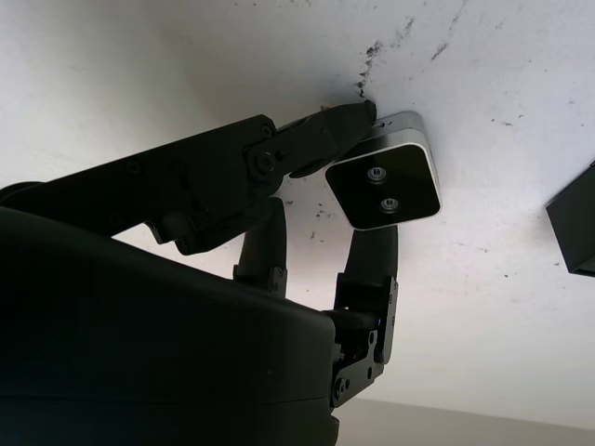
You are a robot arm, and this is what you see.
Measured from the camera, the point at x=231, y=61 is 14.1 centimeters away.
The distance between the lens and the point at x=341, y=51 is 13.5 centimeters.
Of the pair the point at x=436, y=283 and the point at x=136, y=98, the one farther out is the point at x=436, y=283.
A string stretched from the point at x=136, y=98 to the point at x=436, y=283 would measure 22.0 centimeters.
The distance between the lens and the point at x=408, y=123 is 13.9 centimeters.
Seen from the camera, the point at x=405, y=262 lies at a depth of 24.4 centimeters.
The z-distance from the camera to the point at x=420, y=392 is 52.5 centimeters.
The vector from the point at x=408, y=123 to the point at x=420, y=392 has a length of 49.4 centimeters.
